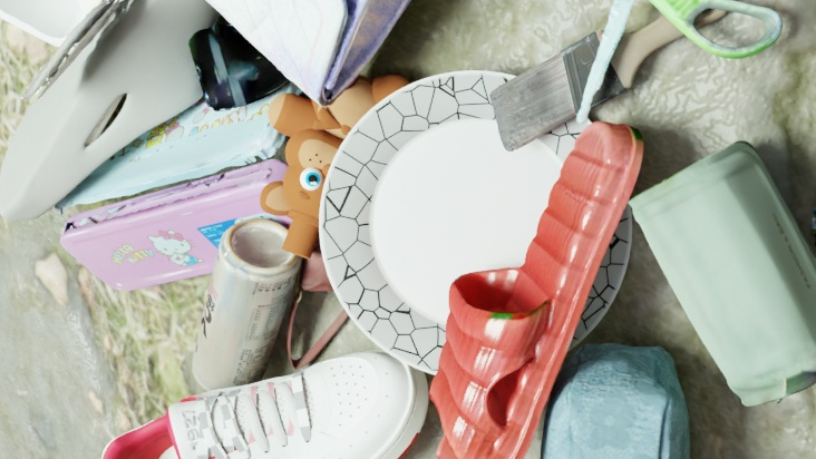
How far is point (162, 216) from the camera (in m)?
0.696
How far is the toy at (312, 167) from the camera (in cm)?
64.5
